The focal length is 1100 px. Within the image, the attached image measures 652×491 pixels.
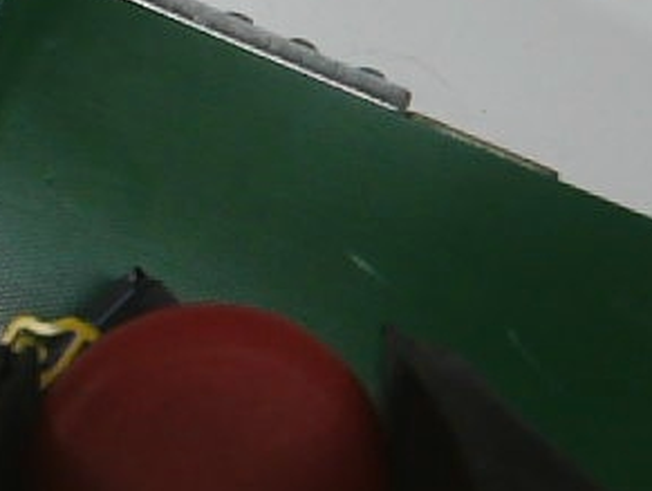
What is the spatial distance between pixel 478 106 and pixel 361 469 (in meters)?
0.190

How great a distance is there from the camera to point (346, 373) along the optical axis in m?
0.121

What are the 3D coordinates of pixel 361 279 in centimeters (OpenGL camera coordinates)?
(0.6, -0.6, -20.5)

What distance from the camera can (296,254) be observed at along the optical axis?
0.663ft

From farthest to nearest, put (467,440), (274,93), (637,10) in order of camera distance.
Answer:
(637,10)
(274,93)
(467,440)

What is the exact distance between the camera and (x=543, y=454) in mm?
101

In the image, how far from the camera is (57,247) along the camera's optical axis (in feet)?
0.621

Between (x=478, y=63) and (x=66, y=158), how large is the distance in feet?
0.457

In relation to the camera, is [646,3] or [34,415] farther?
[646,3]

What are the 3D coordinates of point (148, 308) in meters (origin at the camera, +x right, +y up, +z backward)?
(-0.030, -0.011, -0.184)

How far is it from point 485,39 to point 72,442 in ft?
0.693

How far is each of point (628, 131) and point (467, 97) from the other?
1.80 inches

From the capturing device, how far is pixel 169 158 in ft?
0.647

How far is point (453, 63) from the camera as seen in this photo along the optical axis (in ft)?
0.964

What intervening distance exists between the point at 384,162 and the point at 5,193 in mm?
71

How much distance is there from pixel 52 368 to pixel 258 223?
0.050 m

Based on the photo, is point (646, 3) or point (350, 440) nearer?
point (350, 440)

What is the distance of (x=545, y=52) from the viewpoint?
30.2 cm

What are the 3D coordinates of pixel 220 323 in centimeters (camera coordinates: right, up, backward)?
(-1.1, -0.8, -11.9)

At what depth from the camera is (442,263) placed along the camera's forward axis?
0.690 ft

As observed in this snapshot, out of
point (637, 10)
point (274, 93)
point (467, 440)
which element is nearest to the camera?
point (467, 440)

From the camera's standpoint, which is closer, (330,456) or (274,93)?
(330,456)

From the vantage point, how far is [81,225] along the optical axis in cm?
19.1
